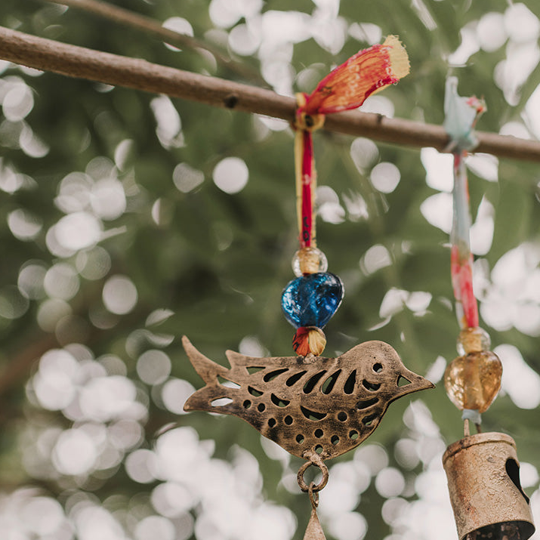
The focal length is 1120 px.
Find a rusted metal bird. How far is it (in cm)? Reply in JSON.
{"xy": [307, 395], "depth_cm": 42.0}
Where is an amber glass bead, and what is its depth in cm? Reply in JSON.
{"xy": [473, 381], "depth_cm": 44.4}
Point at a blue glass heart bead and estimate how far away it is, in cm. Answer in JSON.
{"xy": [313, 299], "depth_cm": 43.9}
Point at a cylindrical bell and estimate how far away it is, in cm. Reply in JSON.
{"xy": [487, 492], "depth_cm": 42.2}
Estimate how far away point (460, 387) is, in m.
0.45
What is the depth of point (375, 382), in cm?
41.5
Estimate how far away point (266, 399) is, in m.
0.42
